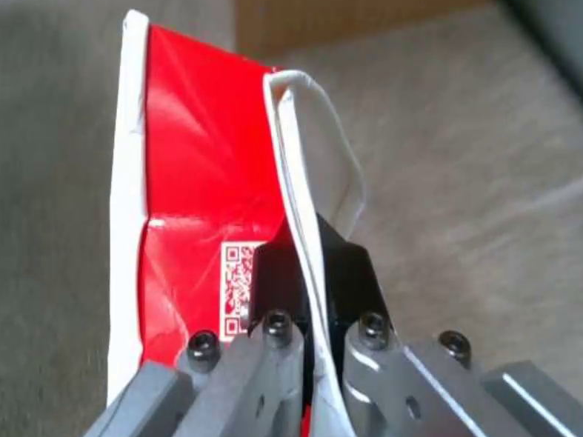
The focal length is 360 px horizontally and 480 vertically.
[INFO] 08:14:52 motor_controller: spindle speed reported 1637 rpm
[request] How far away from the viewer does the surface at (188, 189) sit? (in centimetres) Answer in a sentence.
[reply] The camera is separated from the surface at (188, 189) by 14.8 centimeters.
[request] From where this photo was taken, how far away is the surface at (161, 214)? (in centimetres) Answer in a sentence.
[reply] The surface at (161, 214) has a depth from the camera of 14.7 centimeters.
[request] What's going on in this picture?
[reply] Grey metal gripper fingers with black bolts are holding a crinkled red and white package above a greyish-brown surface.
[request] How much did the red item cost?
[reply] The photo can't tell me that.
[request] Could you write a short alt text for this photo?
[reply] A gripper pinches a red and white package with a code printed on it.
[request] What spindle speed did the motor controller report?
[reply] 1637 rpm
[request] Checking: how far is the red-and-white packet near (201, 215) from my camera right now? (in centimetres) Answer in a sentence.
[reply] The z-distance from the camera to the red-and-white packet near (201, 215) is 14.8 centimeters.
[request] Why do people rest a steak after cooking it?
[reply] So it keeps more of its juices.
